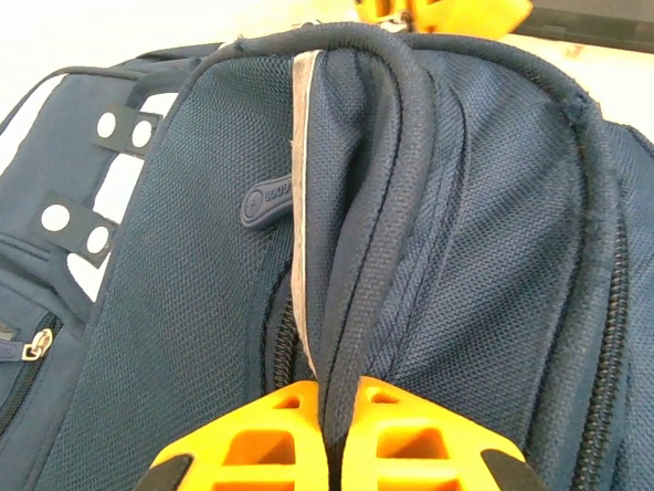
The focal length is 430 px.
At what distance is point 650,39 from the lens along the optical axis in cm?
34.8

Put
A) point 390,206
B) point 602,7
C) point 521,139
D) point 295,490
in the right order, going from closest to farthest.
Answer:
1. point 295,490
2. point 390,206
3. point 521,139
4. point 602,7

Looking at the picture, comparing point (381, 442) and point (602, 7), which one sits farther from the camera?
point (602, 7)

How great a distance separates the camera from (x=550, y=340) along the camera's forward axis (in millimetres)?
94

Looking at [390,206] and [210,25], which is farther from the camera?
[210,25]

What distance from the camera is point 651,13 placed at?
34.3 cm

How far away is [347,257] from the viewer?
8.0 centimetres

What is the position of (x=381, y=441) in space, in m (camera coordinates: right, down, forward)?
(0.009, 0.032, 0.070)

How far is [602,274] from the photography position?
3.80 inches

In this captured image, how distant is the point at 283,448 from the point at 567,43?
42.4 centimetres

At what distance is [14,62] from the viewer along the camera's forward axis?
1.477 ft

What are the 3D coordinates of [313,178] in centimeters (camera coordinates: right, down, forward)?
(-0.3, -1.5, 9.6)

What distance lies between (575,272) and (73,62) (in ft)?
1.649

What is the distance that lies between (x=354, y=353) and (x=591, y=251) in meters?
0.064

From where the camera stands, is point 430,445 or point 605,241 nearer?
point 430,445

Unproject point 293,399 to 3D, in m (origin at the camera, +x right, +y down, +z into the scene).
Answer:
(-0.006, 0.029, 0.081)

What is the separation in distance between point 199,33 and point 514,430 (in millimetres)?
464

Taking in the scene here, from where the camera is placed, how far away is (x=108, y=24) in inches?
18.36

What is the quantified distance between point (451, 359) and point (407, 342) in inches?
0.46

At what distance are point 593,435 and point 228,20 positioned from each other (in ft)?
1.555

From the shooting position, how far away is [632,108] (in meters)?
0.327

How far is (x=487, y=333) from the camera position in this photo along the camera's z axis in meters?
0.101

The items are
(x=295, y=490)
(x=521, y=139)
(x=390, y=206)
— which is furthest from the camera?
(x=521, y=139)
